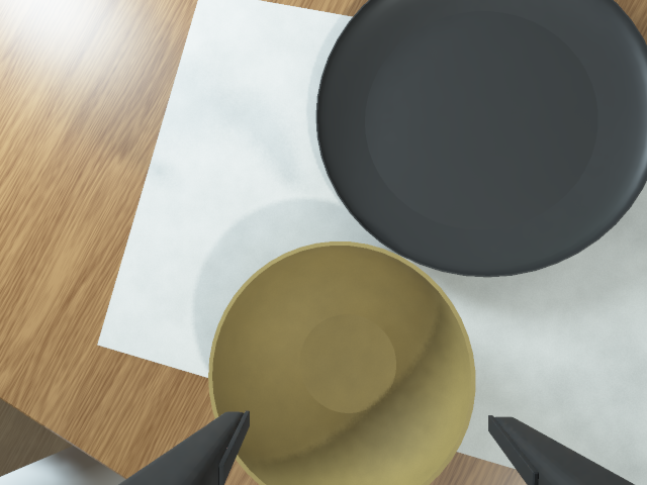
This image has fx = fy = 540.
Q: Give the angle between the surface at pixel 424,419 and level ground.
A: 49 deg
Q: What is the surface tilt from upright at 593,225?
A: 58 deg
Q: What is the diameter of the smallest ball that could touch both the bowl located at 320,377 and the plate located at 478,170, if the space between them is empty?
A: 0.019 metres
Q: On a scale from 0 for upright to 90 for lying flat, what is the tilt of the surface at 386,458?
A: 40 deg
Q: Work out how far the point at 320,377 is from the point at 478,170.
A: 0.185 metres
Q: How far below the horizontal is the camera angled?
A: 80 deg
